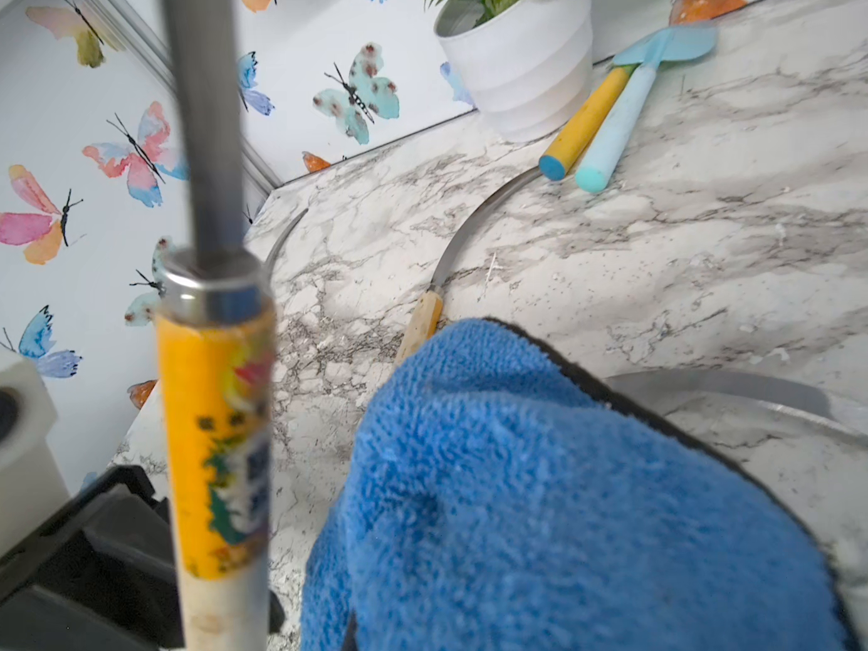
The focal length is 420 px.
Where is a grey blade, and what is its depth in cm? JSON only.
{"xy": [531, 174], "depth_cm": 37.8}
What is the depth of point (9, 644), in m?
0.118
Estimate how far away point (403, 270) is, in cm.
42.3
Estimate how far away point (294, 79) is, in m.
0.606
